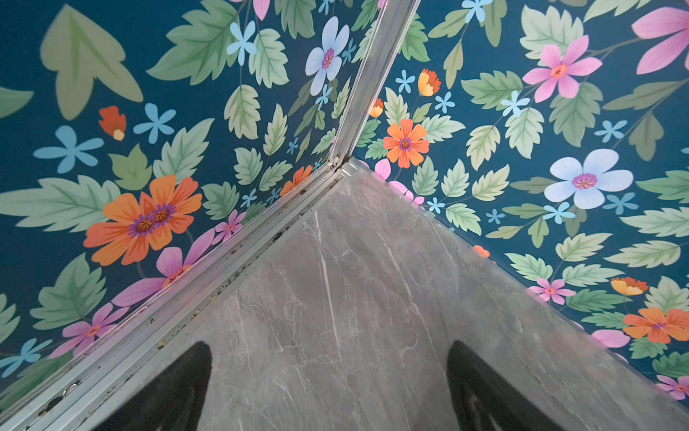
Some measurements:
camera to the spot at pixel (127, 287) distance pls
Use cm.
25.7 centimetres
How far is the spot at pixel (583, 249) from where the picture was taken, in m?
0.395 metres
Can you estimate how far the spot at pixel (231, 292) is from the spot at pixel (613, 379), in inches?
24.0 inches
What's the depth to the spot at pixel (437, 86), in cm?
39.0 centimetres
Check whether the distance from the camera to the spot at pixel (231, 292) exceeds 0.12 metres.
yep
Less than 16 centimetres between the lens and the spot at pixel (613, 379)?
nope
